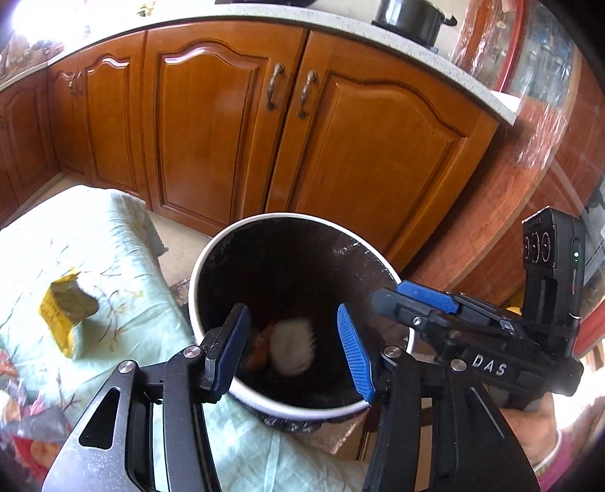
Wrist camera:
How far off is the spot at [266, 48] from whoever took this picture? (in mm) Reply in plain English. 350 millimeters or so.
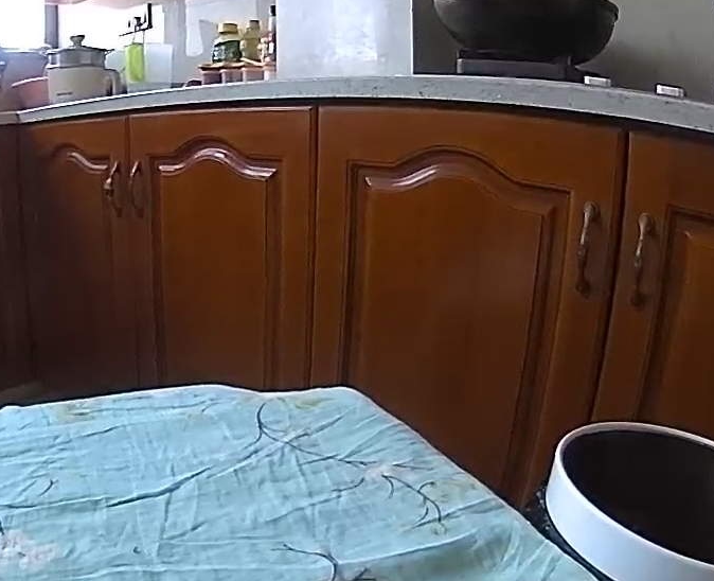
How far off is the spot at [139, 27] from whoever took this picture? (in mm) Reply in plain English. 1955 millimeters or so.
